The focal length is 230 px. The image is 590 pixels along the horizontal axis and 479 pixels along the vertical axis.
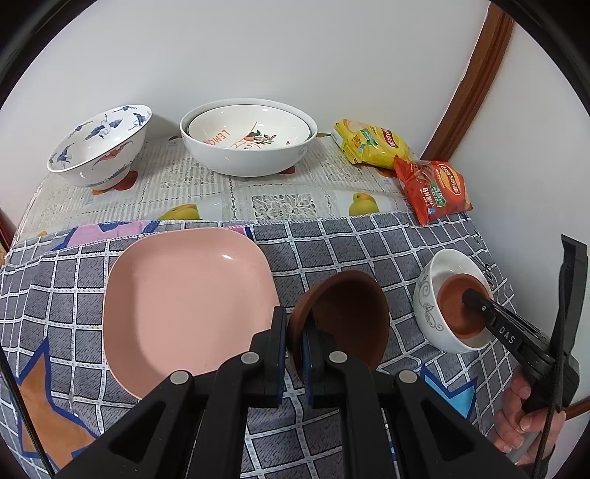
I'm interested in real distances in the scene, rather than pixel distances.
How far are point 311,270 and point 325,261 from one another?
0.02m

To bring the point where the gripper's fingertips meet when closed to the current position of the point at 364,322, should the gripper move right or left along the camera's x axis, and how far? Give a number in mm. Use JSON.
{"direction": "right", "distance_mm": 44}

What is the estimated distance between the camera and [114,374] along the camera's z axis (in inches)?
4.14

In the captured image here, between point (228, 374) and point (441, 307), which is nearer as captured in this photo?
point (228, 374)

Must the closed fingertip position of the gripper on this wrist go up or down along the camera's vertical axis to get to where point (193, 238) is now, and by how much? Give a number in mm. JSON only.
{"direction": "up", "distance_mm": 51}

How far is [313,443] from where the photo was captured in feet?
0.46

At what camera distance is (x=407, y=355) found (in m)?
0.20

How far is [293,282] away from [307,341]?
0.14 metres

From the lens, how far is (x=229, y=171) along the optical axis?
258 mm

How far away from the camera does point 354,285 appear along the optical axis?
12.9cm

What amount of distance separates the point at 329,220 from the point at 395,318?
141 mm

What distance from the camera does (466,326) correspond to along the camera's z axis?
18.5 centimetres

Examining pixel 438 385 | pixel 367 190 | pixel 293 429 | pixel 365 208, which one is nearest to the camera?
pixel 293 429

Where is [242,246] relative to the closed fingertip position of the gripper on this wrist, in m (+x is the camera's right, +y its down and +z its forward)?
(-0.042, -0.043, 0.064)

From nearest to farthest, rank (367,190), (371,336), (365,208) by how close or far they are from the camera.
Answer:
(371,336) < (365,208) < (367,190)

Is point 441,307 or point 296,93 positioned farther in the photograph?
point 296,93

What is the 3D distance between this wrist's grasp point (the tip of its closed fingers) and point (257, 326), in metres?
0.06

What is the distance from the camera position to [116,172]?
8.69 inches

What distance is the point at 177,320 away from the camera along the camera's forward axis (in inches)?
6.59

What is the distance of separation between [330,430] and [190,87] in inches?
19.57

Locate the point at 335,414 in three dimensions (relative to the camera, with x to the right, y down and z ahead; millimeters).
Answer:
(38, 136, 158)

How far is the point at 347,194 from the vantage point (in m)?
0.31

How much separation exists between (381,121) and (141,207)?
20.20 inches

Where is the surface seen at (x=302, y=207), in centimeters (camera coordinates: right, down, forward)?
(1.4, -6.1, 27.8)

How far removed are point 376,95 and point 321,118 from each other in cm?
14.1

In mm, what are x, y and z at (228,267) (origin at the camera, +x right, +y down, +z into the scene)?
(-56, 10, 198)

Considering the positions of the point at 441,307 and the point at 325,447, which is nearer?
the point at 325,447
